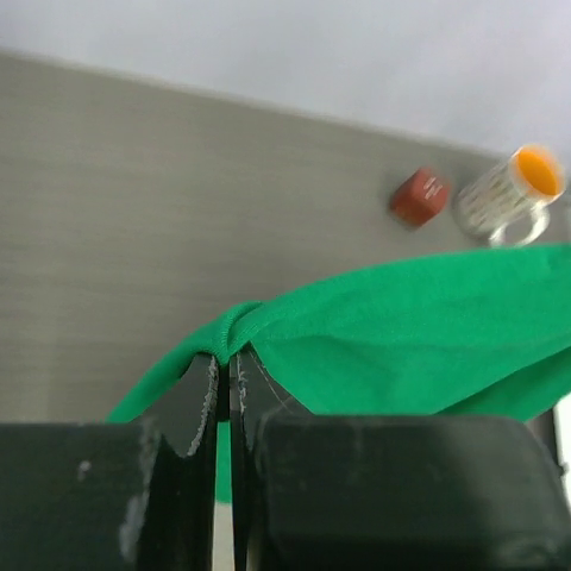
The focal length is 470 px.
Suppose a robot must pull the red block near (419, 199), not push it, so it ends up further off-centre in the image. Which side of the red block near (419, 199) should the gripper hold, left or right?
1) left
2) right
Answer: 2) right
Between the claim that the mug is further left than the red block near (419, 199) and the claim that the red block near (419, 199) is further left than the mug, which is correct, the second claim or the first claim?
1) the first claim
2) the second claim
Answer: 2) the second claim
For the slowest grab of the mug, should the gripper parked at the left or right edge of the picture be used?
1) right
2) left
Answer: 2) left
